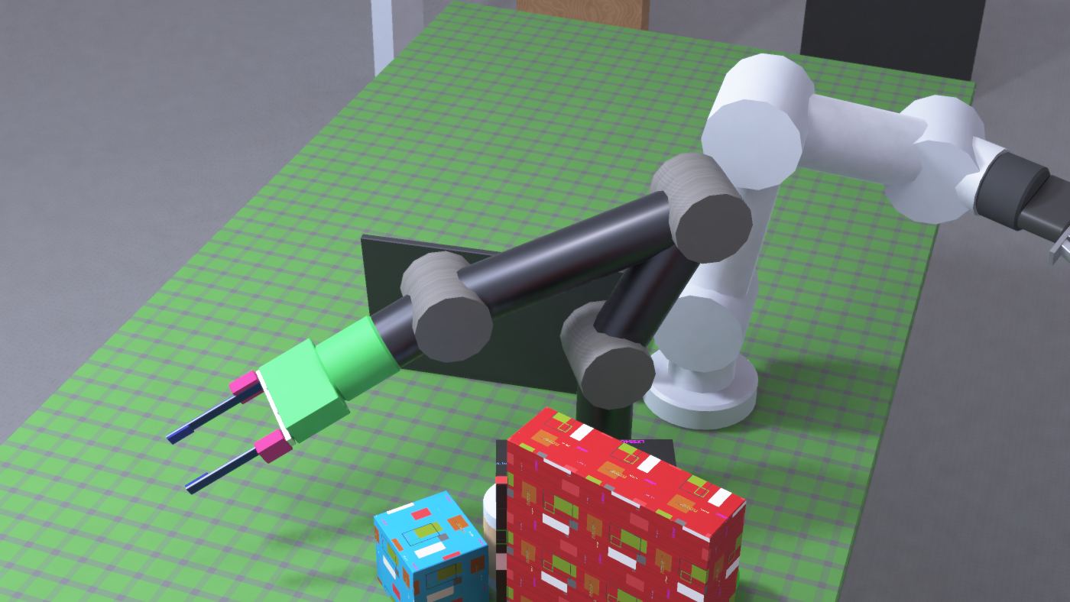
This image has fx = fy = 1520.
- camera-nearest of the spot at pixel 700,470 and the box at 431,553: the box at 431,553
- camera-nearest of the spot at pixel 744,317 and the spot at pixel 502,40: the spot at pixel 744,317
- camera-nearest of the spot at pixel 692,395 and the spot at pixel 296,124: the spot at pixel 692,395
